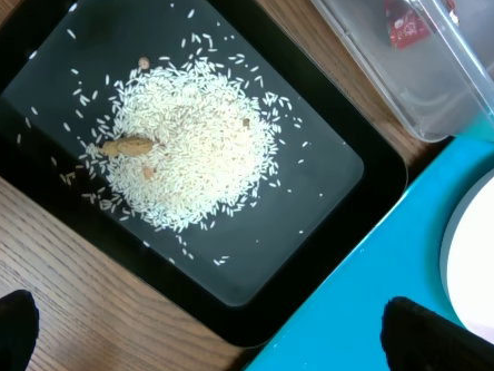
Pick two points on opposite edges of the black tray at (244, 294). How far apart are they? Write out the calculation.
True size ≈ 26.9 cm
Edge pixels: (23, 1), (337, 265)
Size in the image = √((337 - 23)² + (265 - 1)²) = 410 px
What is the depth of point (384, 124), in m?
0.294
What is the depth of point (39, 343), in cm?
29.0
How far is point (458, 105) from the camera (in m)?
0.227
